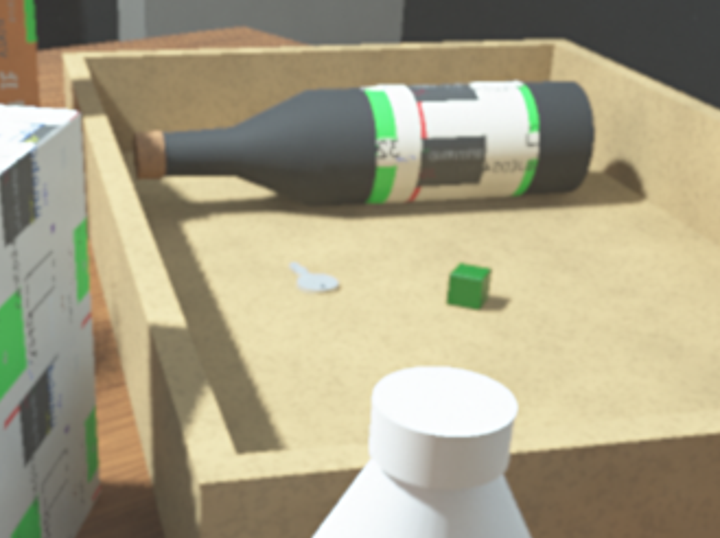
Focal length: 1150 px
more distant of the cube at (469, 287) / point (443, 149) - point (443, 149)
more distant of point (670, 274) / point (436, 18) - point (436, 18)
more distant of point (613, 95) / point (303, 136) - point (613, 95)
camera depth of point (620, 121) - 34 inches
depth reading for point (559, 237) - 30 inches
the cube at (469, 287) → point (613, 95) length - 12 inches
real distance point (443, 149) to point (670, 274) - 6 inches
